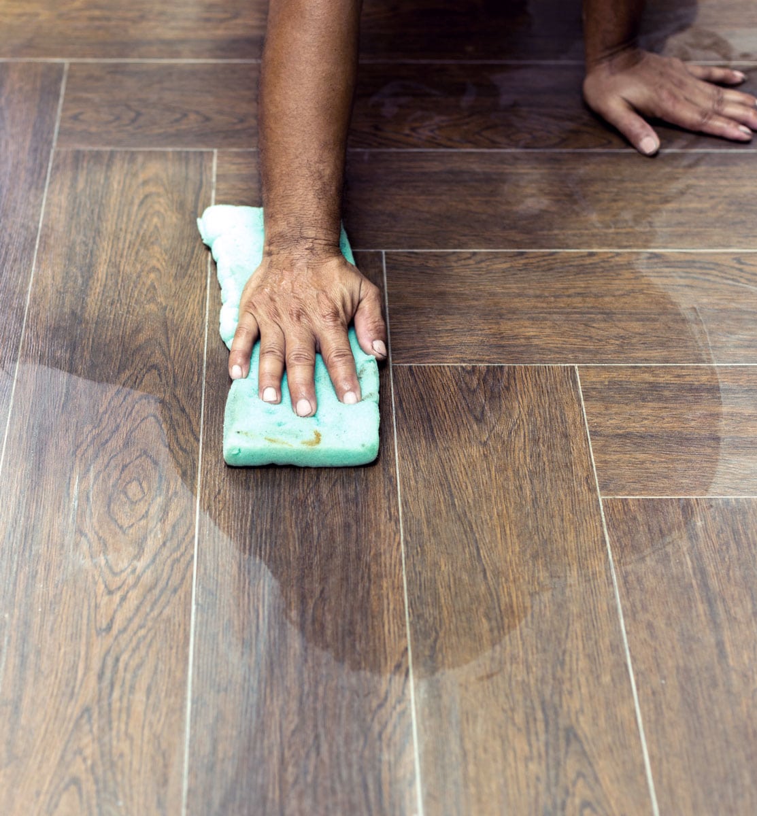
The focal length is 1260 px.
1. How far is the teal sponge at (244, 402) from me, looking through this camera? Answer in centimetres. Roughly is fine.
~126 centimetres
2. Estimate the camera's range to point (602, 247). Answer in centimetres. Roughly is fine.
~143 centimetres
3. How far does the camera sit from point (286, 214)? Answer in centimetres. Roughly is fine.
~134 centimetres
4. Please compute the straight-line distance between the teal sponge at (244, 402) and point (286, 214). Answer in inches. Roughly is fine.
~9 inches
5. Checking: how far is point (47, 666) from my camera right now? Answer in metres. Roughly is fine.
~1.15 metres
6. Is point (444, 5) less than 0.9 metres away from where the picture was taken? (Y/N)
N
